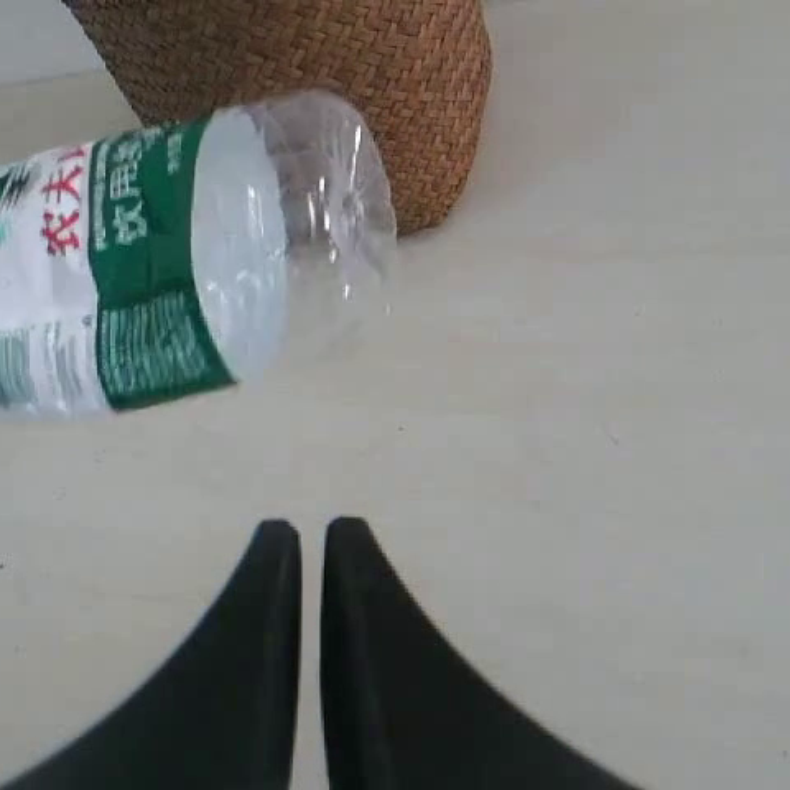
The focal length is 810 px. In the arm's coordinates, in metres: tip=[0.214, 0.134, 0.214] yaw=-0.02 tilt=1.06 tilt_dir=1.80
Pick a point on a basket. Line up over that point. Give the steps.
Basket: pixel (316, 83)
Going straight down, the gripper lands: below the image
Gap right in the image ≈ -0.043 m
Gap up in the image ≈ 0.294 m
Image right, in the arm's axes = (cos(yaw), sin(yaw)) = (cos(-0.02), sin(-0.02)) = (1.000, -0.020)
Image up, in the arm's axes = (-sin(yaw), cos(yaw)) = (0.020, 1.000)
Move = gap right × image right + gap up × image up = -0.043 × (1.000, -0.020) + 0.294 × (0.020, 1.000) = (-0.037, 0.295) m
Goal = tip + move = (0.214, 0.134) + (-0.037, 0.295) = (0.177, 0.429) m
Distance to move = √((-0.037)² + 0.295²) = 0.297 m
Lined up to begin with (within 0.02 m)? 0.297 ≥ 0.02, so no
